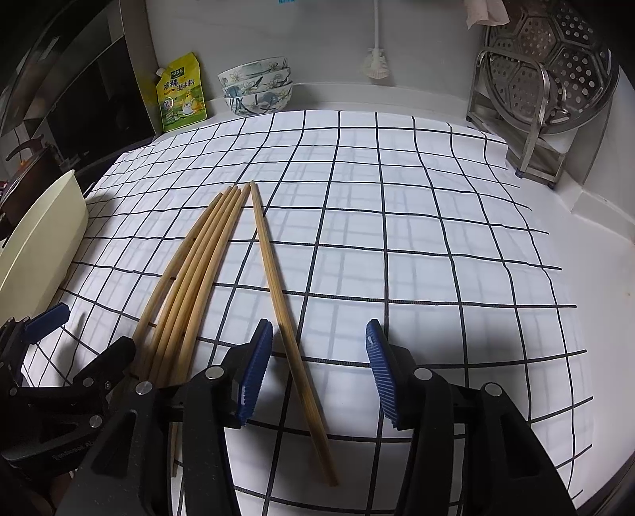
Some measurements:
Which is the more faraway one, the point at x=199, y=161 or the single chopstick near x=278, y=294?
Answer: the point at x=199, y=161
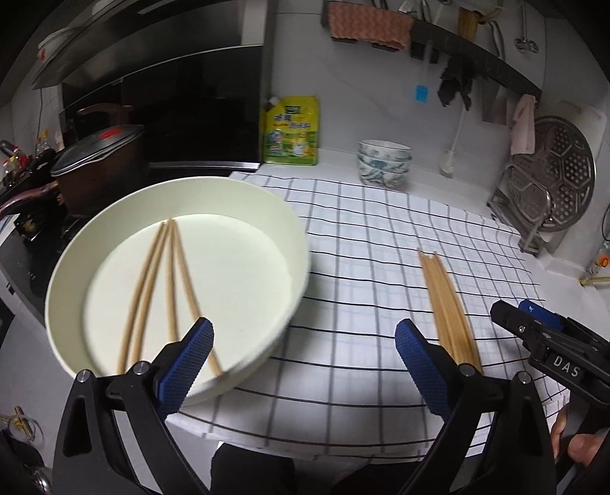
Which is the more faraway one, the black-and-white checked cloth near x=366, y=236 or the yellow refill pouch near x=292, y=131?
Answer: the yellow refill pouch
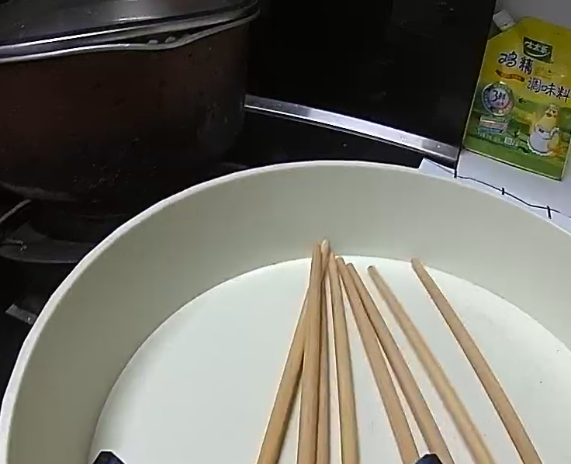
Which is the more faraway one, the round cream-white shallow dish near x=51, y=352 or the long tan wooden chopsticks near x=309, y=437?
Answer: the long tan wooden chopsticks
